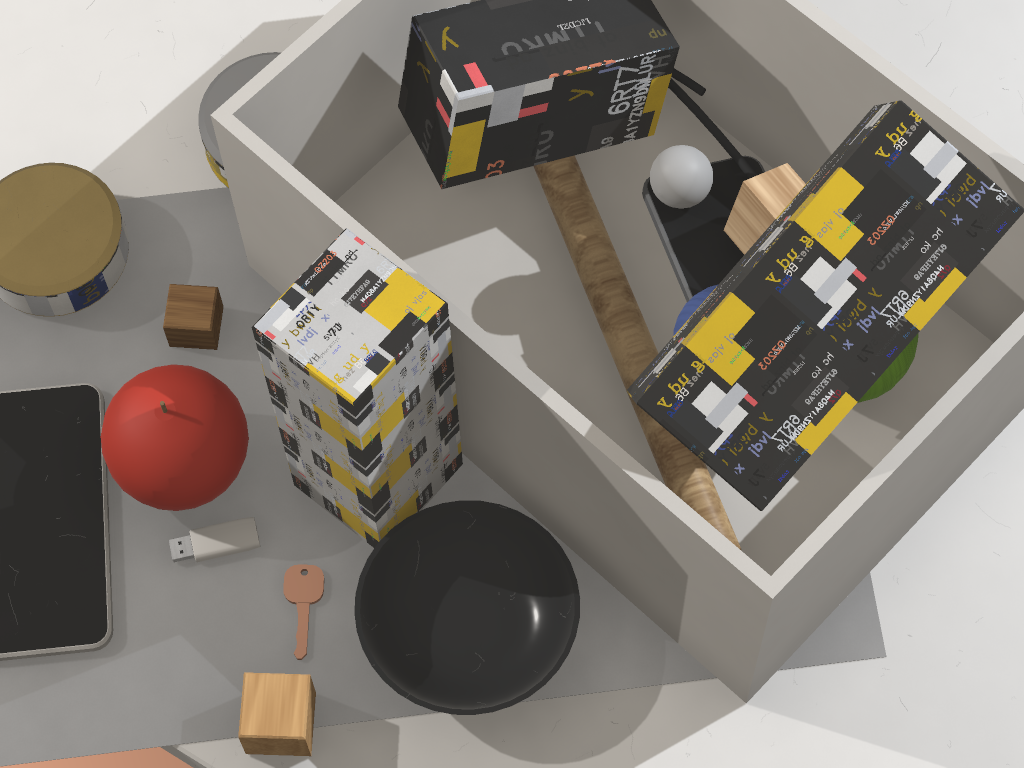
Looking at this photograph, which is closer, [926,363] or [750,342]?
[750,342]

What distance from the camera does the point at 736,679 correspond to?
125.7 cm

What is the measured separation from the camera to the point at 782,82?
51.95 inches

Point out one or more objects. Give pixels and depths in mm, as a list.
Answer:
- bowl [467,607]: 1295 mm
- ball [681,176]: 1274 mm

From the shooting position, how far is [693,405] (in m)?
1.131

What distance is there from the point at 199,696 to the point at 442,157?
315 mm

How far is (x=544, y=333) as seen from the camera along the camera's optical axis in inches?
53.62

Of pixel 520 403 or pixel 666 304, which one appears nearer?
pixel 520 403

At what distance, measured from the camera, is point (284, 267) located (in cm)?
133.3

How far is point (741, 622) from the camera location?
118.1cm

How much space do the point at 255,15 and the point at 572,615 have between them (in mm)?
435

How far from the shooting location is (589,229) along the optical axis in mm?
1360

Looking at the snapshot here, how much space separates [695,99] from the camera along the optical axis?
141.4 centimetres

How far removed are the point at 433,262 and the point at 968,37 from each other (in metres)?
0.352

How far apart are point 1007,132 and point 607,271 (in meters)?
0.260

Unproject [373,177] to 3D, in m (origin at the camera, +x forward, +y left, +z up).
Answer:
(1.405, 0.081, 0.120)

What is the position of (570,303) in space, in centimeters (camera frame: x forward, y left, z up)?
(136.9, -3.3, 4.6)

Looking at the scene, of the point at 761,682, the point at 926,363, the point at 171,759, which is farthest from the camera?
the point at 171,759
